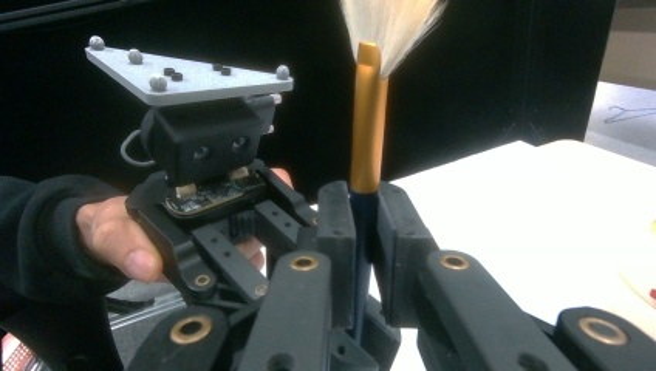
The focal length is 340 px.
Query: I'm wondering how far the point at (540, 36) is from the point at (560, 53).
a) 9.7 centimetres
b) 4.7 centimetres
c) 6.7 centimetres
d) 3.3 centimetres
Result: a
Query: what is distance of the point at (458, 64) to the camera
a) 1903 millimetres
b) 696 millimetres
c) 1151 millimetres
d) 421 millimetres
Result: c
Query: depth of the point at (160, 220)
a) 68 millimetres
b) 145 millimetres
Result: b
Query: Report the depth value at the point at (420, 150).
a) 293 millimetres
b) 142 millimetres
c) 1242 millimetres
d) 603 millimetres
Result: c
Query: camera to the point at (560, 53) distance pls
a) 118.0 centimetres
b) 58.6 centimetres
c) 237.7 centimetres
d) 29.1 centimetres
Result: a
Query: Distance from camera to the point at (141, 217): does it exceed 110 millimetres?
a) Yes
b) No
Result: a
